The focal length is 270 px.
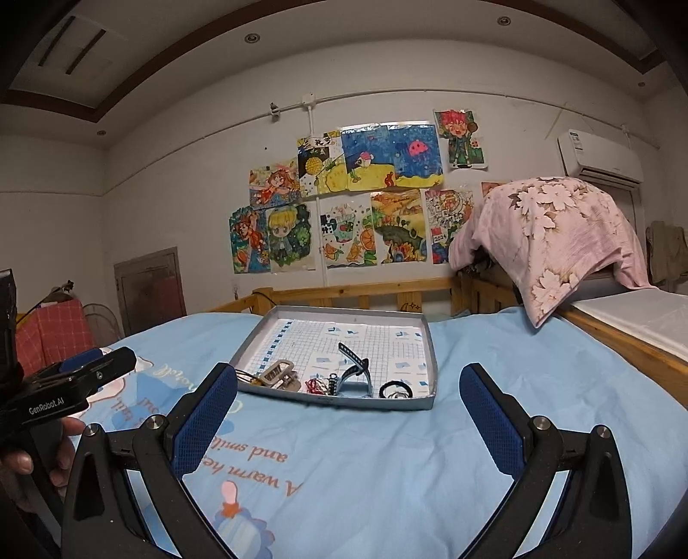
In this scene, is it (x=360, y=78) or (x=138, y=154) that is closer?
(x=360, y=78)

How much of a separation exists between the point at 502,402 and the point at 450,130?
148.8cm

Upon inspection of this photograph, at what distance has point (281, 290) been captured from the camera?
4.583 ft

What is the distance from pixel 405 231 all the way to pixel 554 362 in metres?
1.048

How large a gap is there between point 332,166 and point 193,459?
1.410m

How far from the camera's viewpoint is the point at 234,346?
51.3 cm

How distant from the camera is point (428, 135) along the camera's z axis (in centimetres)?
117.5

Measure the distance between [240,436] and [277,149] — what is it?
4.718 ft

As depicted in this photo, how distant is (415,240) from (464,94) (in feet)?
3.096

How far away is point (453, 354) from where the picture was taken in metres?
0.453

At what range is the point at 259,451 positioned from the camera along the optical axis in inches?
10.69

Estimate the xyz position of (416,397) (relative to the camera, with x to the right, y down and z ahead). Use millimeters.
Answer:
(101, 156, 352)

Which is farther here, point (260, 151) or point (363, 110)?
point (260, 151)

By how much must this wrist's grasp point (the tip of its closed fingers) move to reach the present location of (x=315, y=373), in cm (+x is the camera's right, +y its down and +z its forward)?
(-5.5, 11.3, 32.6)

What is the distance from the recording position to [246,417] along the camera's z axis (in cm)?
34.5

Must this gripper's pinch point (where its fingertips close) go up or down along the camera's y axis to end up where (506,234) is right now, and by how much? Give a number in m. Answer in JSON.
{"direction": "up", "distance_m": 0.182}

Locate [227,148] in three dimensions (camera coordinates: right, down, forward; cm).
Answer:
(-73.8, -88.1, 135.5)

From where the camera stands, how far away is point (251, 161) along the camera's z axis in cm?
134.6

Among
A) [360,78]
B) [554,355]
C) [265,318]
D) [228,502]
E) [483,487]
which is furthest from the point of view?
[360,78]

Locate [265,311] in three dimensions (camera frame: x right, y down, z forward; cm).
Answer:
(-42.6, 11.1, 136.5)

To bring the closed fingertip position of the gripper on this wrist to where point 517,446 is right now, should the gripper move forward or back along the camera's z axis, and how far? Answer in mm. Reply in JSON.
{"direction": "back", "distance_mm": 75}

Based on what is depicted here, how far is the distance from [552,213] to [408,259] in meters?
0.849

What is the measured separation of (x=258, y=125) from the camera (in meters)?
1.304

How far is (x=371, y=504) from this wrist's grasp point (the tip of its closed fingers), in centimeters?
16.3

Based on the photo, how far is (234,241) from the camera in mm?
1437

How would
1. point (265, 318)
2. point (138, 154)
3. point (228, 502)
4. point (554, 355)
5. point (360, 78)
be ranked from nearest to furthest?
point (228, 502)
point (554, 355)
point (265, 318)
point (360, 78)
point (138, 154)

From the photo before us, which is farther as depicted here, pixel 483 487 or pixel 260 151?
pixel 260 151
